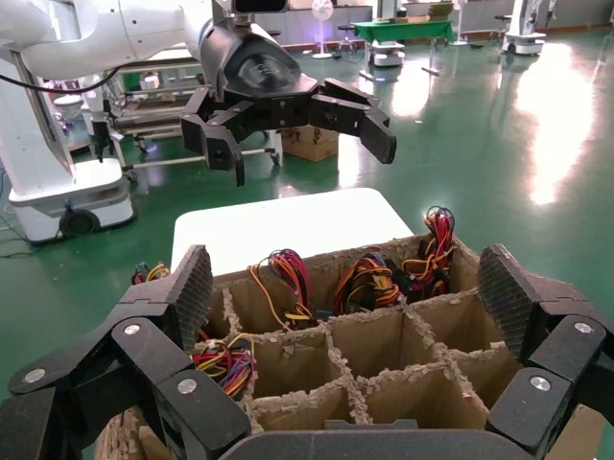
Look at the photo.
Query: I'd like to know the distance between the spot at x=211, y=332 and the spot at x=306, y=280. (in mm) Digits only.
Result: 122
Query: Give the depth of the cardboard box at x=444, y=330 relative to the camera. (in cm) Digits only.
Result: 47.1
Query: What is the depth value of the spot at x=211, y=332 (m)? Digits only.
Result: 0.470
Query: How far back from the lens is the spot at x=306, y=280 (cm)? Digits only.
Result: 46.3
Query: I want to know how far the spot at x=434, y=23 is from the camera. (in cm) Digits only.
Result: 483.2
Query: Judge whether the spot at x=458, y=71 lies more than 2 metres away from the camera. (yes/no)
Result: yes
